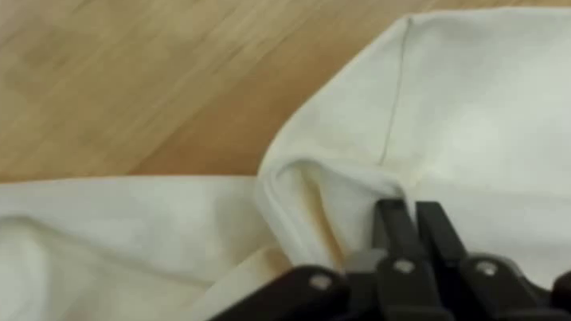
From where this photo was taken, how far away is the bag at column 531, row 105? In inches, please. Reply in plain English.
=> I'd say 7.7 inches.
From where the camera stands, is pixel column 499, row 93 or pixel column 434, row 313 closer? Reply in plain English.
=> Going with pixel column 434, row 313.
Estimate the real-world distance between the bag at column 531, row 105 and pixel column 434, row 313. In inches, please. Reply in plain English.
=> My estimate is 4.7 inches.
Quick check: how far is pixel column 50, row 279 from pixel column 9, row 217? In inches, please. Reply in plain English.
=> Straight line: 0.9 inches.
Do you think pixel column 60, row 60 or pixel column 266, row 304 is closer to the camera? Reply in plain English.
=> Going with pixel column 266, row 304.
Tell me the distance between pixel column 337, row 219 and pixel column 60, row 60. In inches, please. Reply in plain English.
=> Best guess: 3.8 inches.
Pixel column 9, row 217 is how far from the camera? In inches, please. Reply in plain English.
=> About 6.7 inches from the camera.
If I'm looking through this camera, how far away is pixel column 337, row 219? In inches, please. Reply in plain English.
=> Estimated at 7.1 inches.
